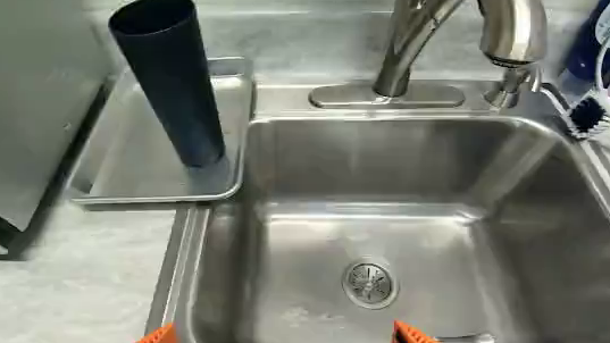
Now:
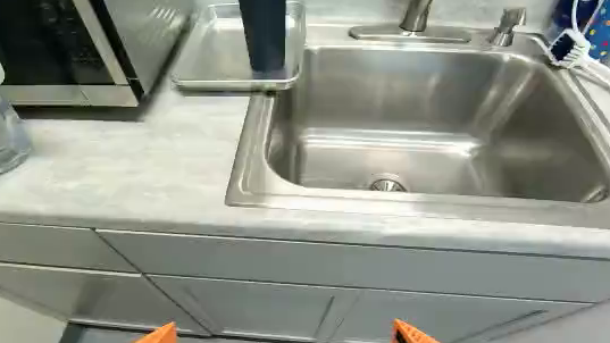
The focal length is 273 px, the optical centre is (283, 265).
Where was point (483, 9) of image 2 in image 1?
[481, 57]
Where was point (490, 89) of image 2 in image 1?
[489, 157]
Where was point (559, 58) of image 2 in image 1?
[582, 129]
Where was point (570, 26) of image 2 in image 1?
[593, 81]
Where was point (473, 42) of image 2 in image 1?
[467, 104]
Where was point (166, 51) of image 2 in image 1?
[61, 151]
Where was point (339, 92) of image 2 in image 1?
[303, 166]
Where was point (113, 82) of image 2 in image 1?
out of view
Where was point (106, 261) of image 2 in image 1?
out of view
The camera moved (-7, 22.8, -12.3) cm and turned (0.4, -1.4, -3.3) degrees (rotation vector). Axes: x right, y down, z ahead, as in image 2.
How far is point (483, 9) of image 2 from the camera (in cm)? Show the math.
In image 1: (481, 57)
Lens distortion: too large to triangulate
Depth by eye ≈ 58.8 cm
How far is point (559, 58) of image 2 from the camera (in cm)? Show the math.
In image 1: (582, 129)
Lens distortion: too large to triangulate
Depth by eye ≈ 50.6 cm
